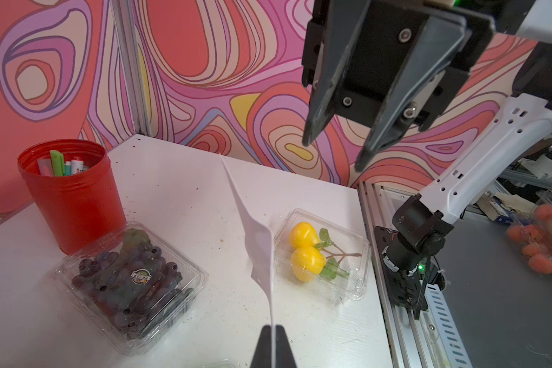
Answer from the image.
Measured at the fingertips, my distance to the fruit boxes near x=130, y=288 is 29.0 centimetres.
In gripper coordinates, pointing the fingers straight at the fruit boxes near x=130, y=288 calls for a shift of 18.6 centimetres to the left and 14.3 centimetres down.
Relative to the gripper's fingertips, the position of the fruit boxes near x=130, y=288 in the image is higher.
